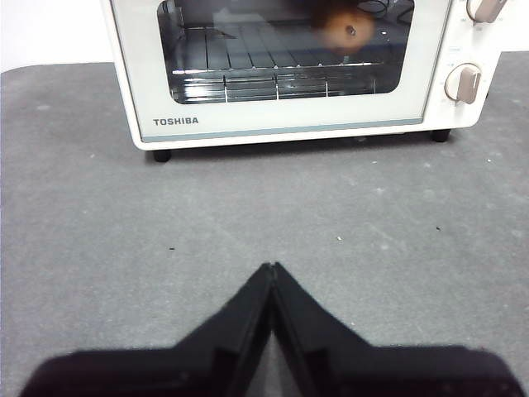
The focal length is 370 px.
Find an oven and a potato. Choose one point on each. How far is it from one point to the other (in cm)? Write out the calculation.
Oven: pixel (290, 127), depth: about 38.1 cm
Potato: pixel (348, 29), depth: about 33.7 cm
Difference across the image: about 9.3 cm
Depth difference = 38.1 - 33.7 = 4.4 cm
Total distance = sqrt(difference across the image^2 + depth difference^2) = sqrt(9.3^2 + 4.4^2) = 10.3 cm
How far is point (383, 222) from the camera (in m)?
0.32
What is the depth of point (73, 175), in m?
0.38
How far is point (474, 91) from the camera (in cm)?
36.5
